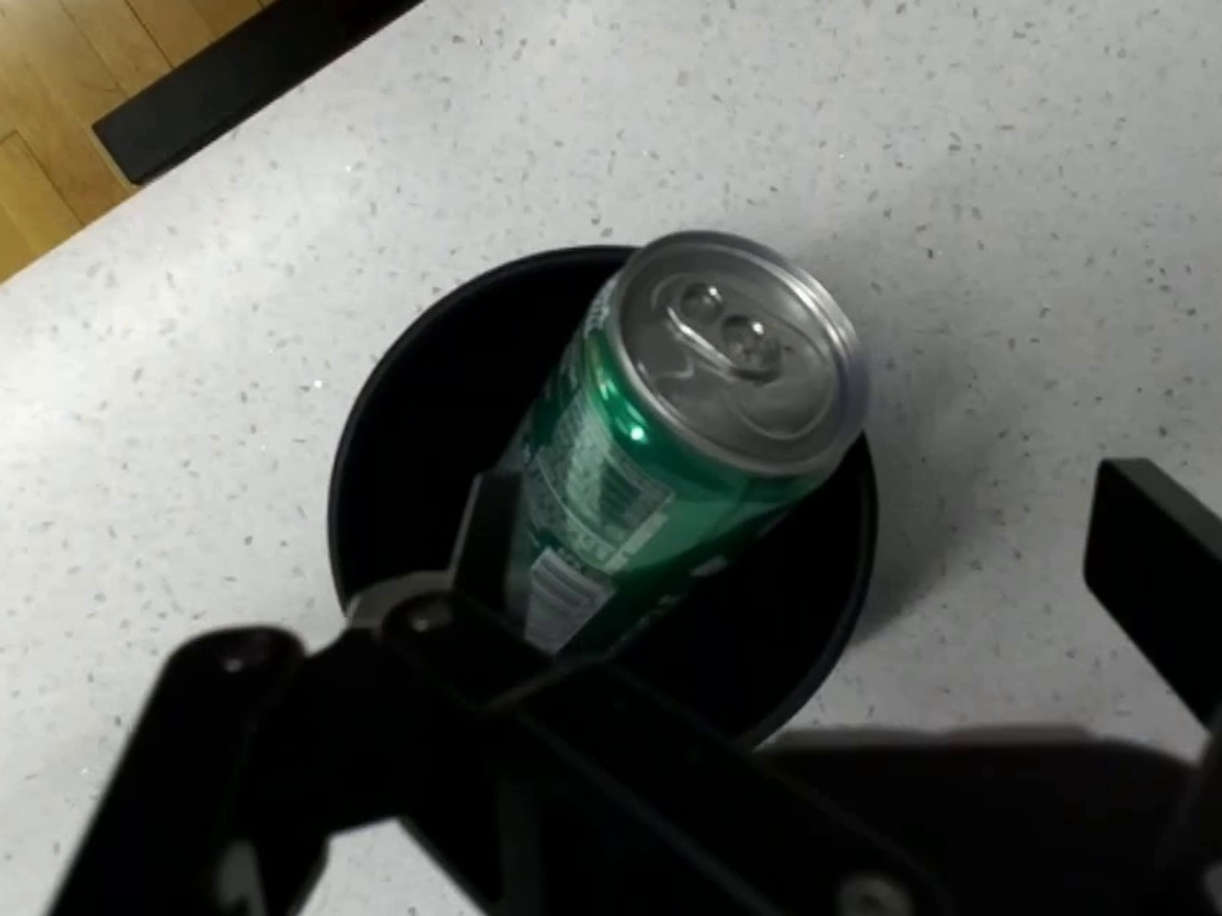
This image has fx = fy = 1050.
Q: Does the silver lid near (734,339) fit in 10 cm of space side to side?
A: Yes.
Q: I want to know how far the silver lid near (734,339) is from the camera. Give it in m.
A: Around 0.181 m.
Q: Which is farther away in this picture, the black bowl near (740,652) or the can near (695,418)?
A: The black bowl.
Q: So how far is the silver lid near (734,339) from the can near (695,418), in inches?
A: Around 0.7 in.
